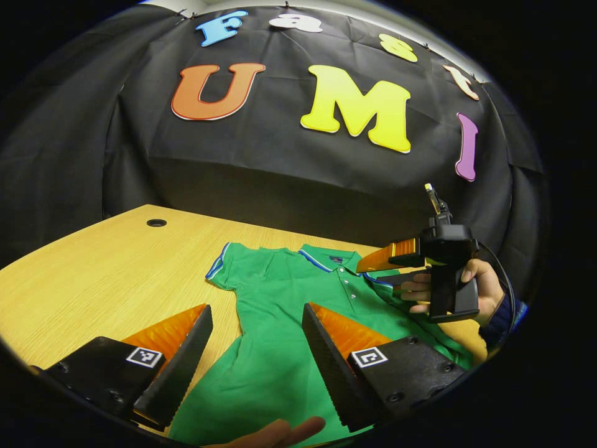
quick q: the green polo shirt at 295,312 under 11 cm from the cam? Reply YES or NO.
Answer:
NO
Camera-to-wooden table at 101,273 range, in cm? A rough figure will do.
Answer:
18
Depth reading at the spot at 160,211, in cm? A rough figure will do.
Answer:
48
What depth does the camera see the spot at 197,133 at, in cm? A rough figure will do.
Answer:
46
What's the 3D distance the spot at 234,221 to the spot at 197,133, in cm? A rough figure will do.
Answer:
32
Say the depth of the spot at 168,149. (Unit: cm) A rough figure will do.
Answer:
46
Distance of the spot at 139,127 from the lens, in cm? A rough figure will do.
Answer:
41
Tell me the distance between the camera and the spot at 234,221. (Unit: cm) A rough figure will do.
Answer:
55
